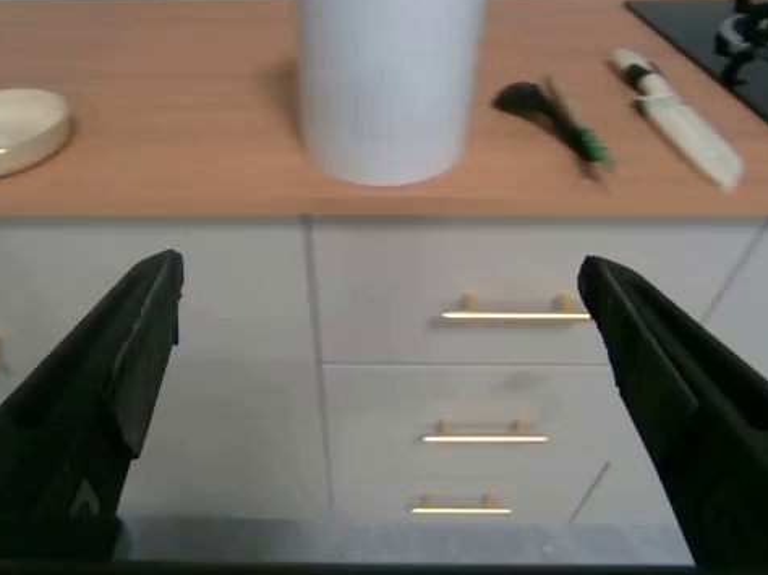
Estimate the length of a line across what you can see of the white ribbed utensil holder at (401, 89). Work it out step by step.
Actual span ≈ 13.6 cm
Opposite edges: (300, 89), (472, 89)
Span in pixels = 472 − 300 = 172 px
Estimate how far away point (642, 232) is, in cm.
44.8
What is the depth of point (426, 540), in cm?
91.6
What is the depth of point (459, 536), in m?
0.917
